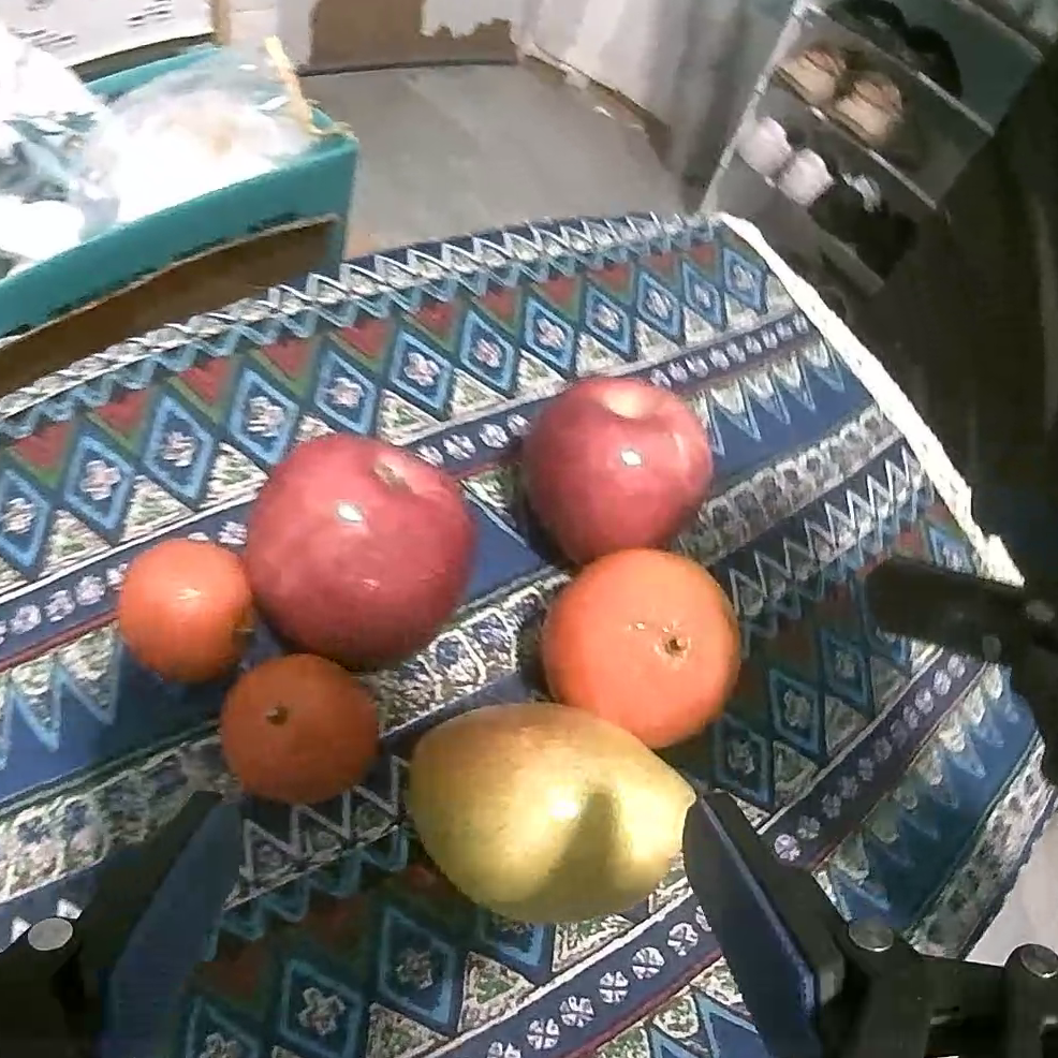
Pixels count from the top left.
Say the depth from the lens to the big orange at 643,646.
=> Its depth is about 18.9 centimetres.
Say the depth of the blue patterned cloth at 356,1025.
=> Its depth is about 17.4 centimetres.
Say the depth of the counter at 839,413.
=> Its depth is about 30.0 centimetres.
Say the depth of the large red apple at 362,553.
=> Its depth is about 17.4 centimetres.
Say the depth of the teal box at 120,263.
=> Its depth is about 32.2 centimetres.
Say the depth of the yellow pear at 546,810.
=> Its depth is about 15.3 centimetres.
